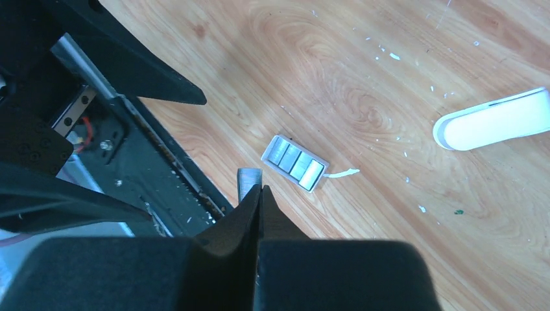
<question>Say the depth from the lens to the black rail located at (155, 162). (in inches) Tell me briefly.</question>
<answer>The black rail located at (155, 162) sits about 13.5 inches away.</answer>
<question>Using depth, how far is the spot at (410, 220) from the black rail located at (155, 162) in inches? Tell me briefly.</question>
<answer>Best guess: 11.3 inches.</answer>
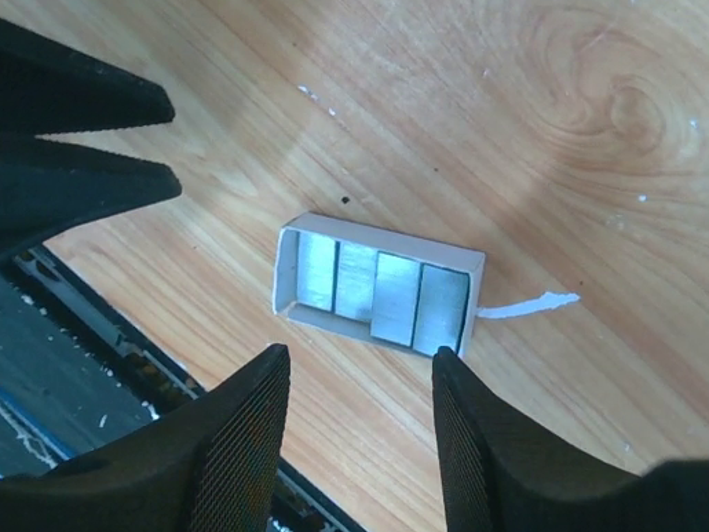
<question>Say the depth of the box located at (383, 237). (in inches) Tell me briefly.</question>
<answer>The box located at (383, 237) sits about 6.4 inches away.</answer>
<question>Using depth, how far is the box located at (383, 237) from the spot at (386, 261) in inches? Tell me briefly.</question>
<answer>Best guess: 0.3 inches.</answer>
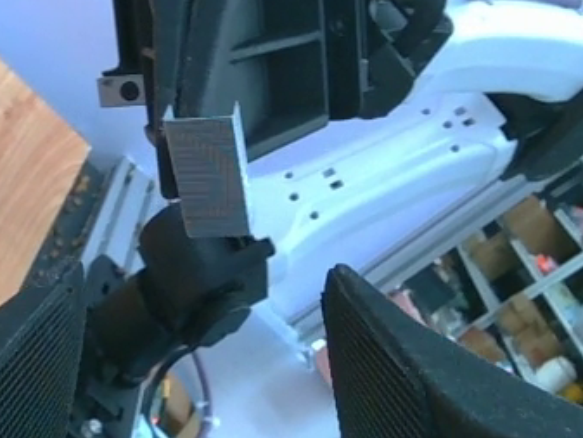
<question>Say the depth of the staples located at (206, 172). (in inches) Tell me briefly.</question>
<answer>The staples located at (206, 172) sit about 5.4 inches away.</answer>
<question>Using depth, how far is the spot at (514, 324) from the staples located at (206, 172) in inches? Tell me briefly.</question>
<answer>Best guess: 200.8 inches.</answer>
